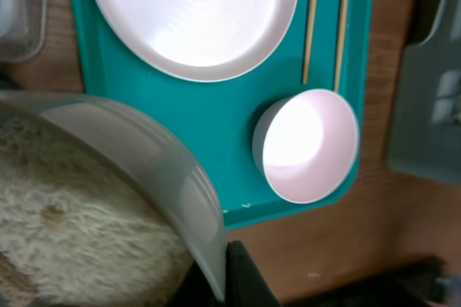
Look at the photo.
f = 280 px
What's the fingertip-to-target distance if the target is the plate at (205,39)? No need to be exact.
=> 22 centimetres
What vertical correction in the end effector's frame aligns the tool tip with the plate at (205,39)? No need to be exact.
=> 5 centimetres up
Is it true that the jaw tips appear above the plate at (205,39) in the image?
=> no
